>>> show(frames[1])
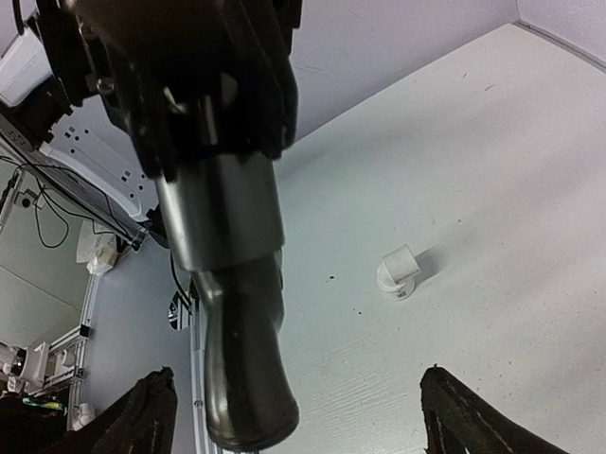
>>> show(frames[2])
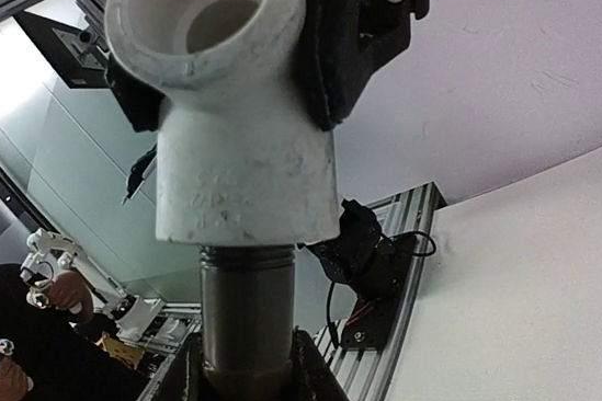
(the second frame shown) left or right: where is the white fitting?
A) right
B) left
B
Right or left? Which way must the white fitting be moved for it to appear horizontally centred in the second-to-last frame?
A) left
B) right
A
